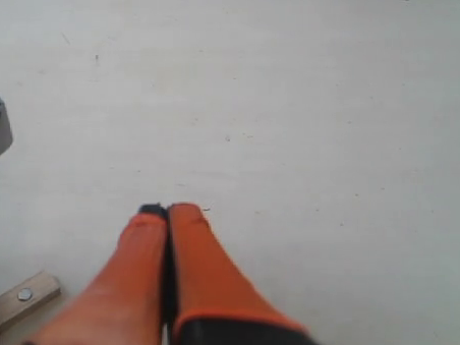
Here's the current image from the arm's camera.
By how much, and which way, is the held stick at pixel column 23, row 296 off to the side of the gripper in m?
0.084 to the left
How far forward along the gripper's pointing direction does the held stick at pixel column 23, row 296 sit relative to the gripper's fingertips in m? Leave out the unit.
0.138
